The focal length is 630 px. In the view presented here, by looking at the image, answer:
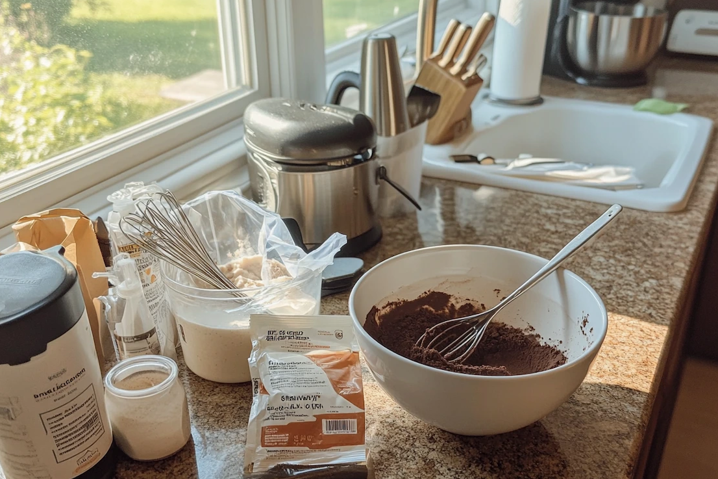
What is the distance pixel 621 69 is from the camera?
68.1 inches

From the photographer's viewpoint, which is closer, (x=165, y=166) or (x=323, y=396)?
(x=323, y=396)

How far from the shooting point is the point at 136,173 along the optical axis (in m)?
0.97

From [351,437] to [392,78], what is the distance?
2.00 feet

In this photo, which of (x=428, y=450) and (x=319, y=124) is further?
(x=319, y=124)

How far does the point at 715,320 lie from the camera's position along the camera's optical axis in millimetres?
1754

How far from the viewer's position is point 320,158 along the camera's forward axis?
85 centimetres

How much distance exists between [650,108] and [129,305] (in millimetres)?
1341

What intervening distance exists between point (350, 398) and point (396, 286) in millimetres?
169

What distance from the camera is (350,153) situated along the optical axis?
86 centimetres

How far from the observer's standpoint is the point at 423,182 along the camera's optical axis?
121 cm

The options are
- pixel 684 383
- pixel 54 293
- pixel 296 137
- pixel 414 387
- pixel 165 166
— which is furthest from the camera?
pixel 684 383

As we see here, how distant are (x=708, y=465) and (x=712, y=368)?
38 centimetres

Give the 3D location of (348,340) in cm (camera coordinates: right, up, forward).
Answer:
(-1, -10, 63)

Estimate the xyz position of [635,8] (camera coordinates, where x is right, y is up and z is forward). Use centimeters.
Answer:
(80, 67, 182)

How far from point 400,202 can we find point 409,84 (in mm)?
350

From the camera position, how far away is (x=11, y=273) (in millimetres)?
479

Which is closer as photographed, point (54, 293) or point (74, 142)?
point (54, 293)

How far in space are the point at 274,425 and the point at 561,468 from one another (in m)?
0.26

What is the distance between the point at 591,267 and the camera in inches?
36.0

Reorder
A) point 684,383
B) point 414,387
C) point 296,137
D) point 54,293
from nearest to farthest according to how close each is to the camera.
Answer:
point 54,293 → point 414,387 → point 296,137 → point 684,383

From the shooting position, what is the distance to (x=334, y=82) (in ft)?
3.52

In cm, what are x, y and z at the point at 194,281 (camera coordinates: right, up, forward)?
(-18, -5, 69)
